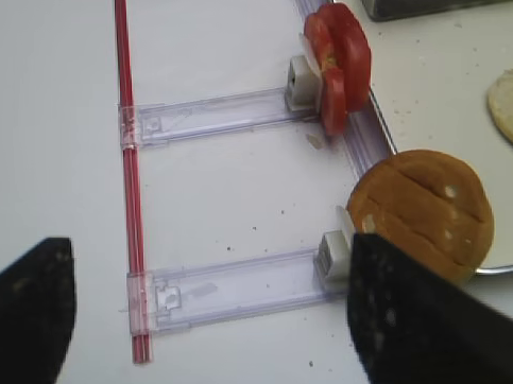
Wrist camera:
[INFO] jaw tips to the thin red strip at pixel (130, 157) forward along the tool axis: 262mm
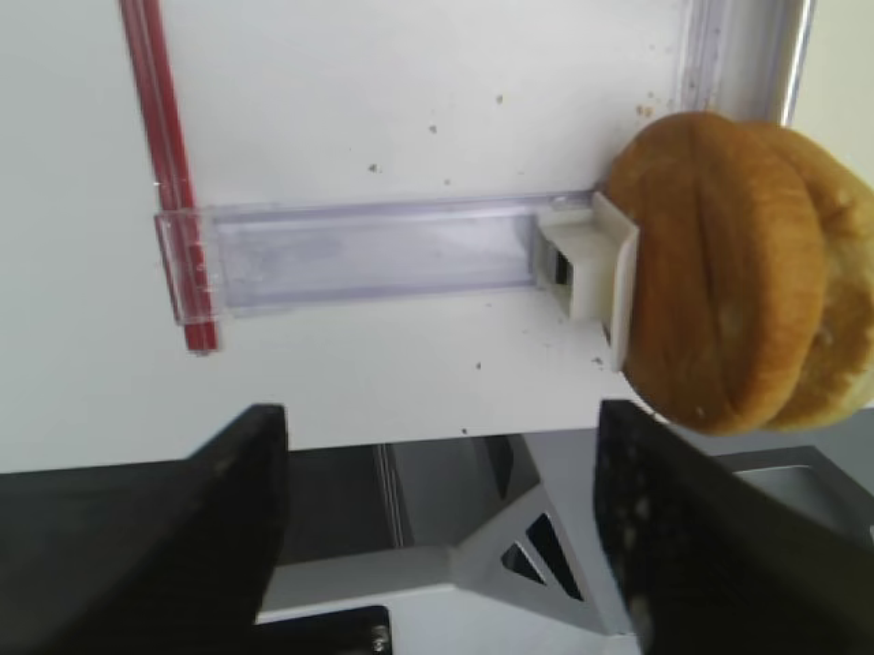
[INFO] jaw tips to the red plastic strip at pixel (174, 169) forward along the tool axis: 108mm
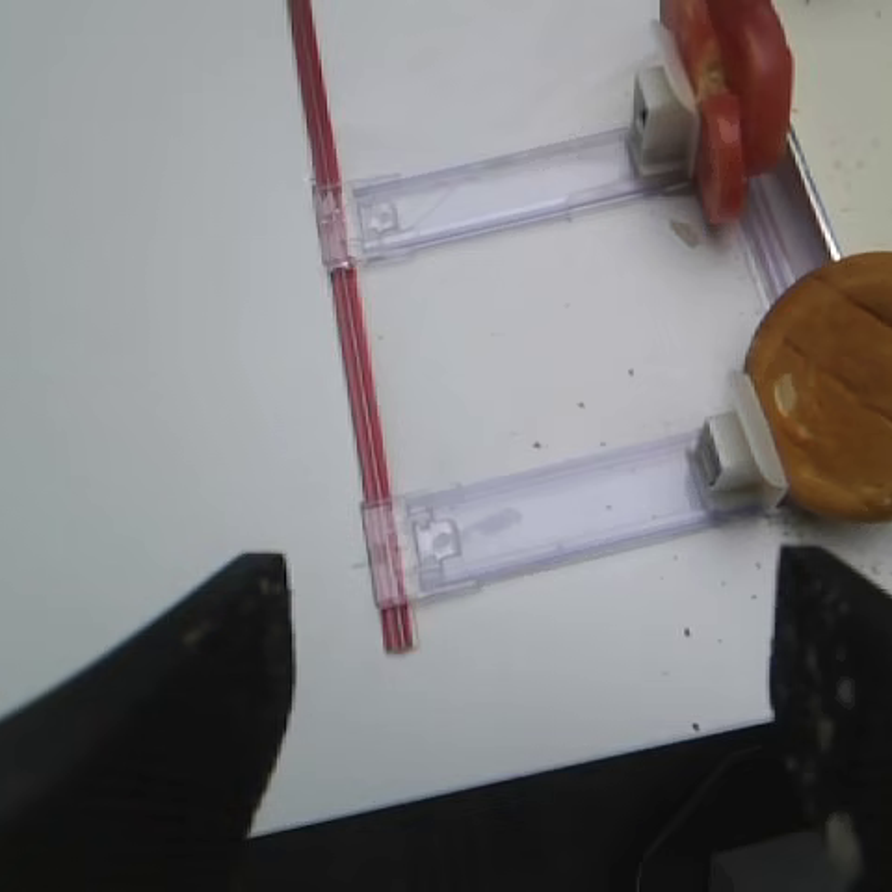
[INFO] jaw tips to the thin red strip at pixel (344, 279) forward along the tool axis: 262mm
